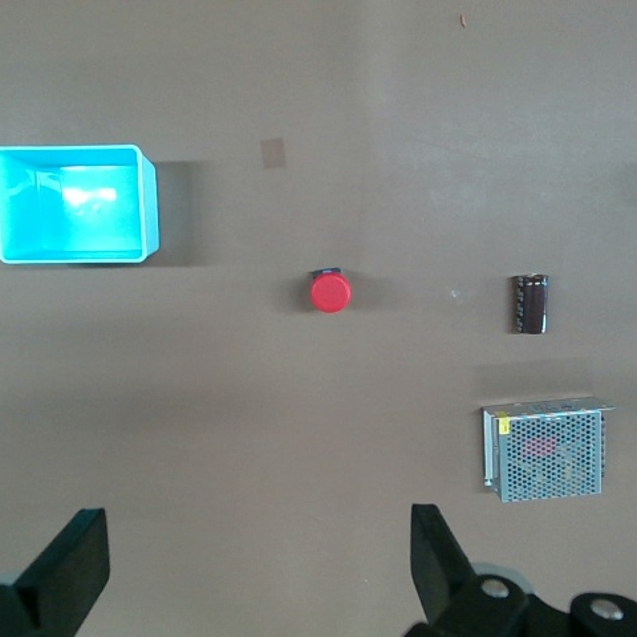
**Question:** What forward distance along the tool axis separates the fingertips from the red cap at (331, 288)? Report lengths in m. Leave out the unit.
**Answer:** 0.331

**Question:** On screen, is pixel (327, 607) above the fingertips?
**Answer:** no

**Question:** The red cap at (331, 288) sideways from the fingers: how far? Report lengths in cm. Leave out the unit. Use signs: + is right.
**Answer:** 4.4

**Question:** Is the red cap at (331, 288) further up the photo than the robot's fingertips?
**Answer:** yes

